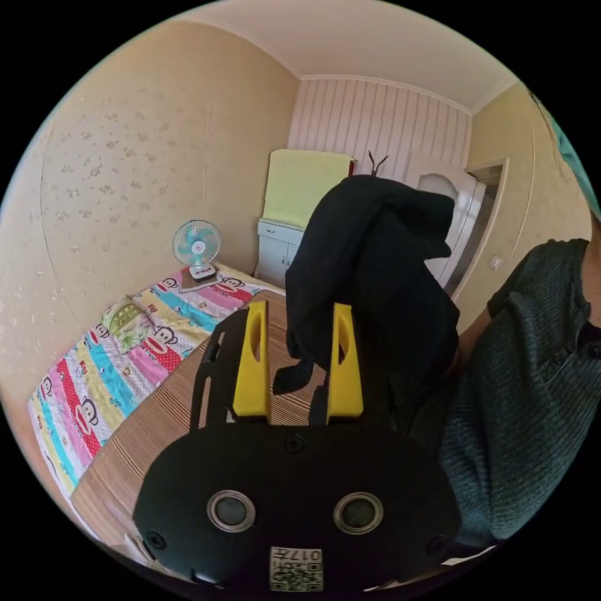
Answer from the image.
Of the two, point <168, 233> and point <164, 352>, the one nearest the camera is point <164, 352>.
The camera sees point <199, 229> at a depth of 4.1 feet.
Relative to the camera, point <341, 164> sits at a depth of 5.7 feet.
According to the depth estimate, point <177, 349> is 3.0 feet from the camera.
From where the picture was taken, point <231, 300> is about 4.4 feet away.
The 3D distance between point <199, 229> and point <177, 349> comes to 3.2 feet.
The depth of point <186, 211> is 4.5 feet.
